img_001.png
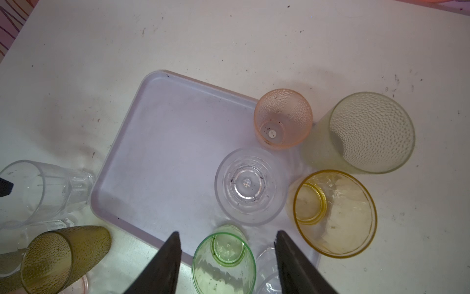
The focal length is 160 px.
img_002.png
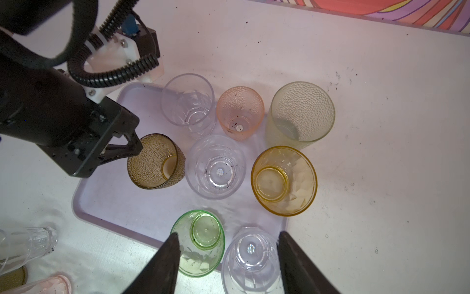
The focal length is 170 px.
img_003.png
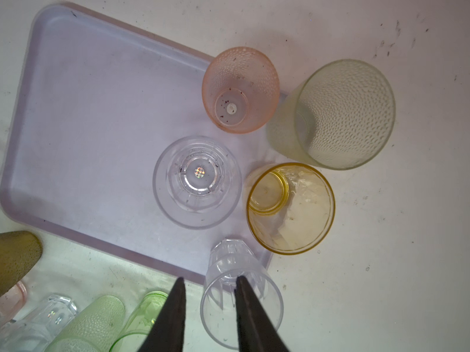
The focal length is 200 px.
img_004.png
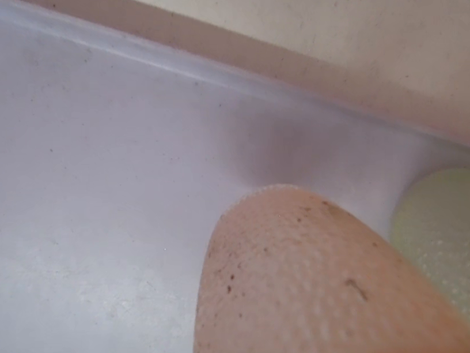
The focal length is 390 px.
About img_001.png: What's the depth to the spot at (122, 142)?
about 31.2 cm
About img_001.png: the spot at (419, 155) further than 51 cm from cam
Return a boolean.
false
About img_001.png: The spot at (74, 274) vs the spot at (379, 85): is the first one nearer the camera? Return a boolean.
true
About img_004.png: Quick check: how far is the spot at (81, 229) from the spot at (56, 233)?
about 1.3 cm
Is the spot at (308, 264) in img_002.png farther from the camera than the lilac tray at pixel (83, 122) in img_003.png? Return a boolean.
false
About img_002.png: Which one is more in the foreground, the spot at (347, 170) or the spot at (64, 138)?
the spot at (64, 138)
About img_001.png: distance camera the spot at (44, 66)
about 36.9 cm
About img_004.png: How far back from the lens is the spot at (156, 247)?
about 19.1 cm
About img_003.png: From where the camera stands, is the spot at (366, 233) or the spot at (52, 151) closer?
the spot at (52, 151)
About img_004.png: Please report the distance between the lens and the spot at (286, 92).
about 17.7 cm
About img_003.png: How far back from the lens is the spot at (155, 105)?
about 25.0 cm
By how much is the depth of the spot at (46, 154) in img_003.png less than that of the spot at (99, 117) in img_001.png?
9.5 cm
